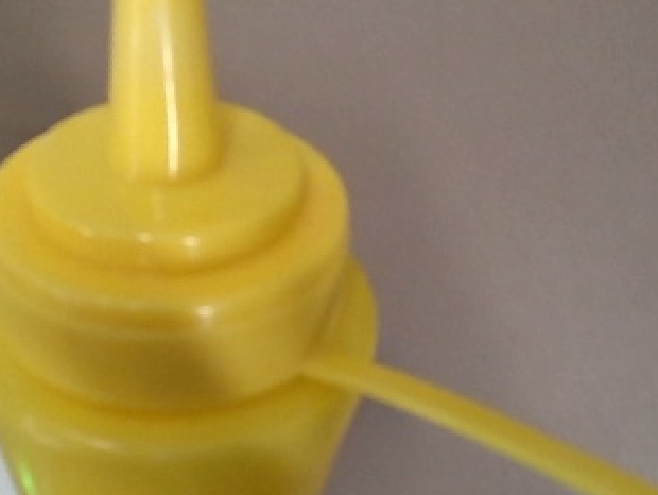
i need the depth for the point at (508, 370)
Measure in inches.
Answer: I'd estimate 13.5 in.
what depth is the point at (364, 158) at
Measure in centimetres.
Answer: About 30.9 cm from the camera.
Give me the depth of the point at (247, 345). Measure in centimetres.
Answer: 13.9 cm, roughly.
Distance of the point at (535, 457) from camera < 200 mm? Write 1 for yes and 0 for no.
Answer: 0
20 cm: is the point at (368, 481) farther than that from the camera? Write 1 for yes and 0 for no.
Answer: 1
